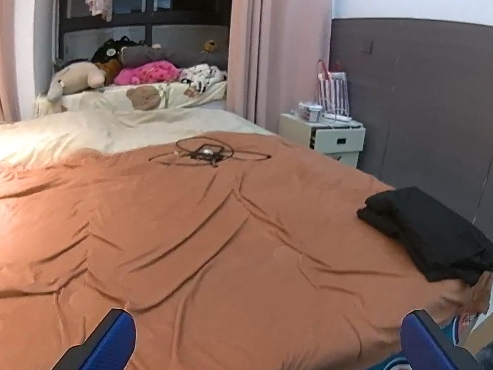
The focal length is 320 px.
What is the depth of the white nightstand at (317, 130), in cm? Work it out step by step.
Real size ≈ 52.5 cm
Edges: (280, 117), (362, 146)
Size in the image = √((362 - 280)² + (146 - 117)²) = 87 px
Depth = focal length × real size / size in the image = 320 × 52.5 / 87 = 193.1 cm
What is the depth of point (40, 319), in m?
0.387
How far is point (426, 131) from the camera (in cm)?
149.2
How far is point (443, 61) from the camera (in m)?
1.283
